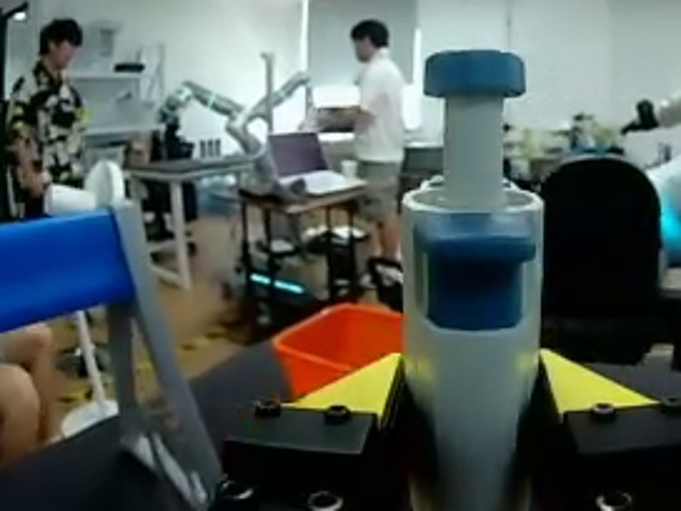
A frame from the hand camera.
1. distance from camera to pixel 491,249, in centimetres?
8.0 centimetres
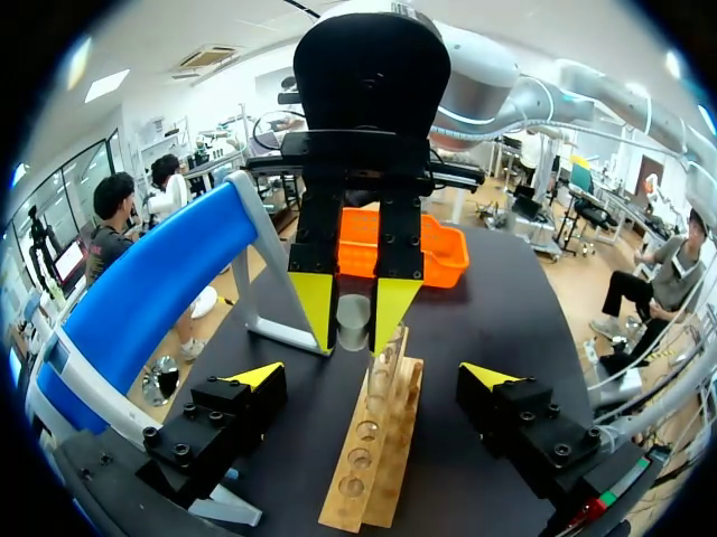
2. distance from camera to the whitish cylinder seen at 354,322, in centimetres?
11.4 centimetres
